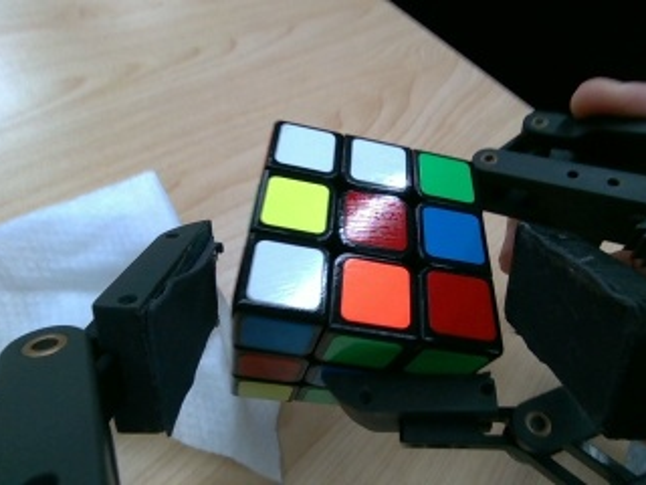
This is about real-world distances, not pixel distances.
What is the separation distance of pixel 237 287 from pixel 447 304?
4.5cm

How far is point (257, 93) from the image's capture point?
29.8 cm

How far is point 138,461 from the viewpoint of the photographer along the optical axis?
15.4 cm

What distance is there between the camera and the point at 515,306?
0.306ft

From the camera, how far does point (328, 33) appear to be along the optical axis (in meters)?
0.377

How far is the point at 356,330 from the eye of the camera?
90mm

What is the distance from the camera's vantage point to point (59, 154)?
0.219 meters

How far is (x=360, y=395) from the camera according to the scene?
4.02 inches

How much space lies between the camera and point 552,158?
0.130 m

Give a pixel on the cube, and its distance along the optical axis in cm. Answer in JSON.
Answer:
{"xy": [376, 225], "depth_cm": 10.6}

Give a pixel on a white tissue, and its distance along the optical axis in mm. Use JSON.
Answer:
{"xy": [63, 251], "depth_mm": 167}

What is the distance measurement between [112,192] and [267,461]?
0.123 m

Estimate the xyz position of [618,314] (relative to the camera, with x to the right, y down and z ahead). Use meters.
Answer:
(0.043, 0.011, 0.064)

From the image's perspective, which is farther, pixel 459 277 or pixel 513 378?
pixel 513 378

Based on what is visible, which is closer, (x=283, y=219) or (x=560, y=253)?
(x=560, y=253)

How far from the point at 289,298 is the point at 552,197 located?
0.280 ft

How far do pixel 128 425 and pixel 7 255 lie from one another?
0.130 metres

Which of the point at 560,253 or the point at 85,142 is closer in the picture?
the point at 560,253

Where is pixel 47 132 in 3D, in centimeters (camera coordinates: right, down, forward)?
(-14.3, -5.7, 22.5)
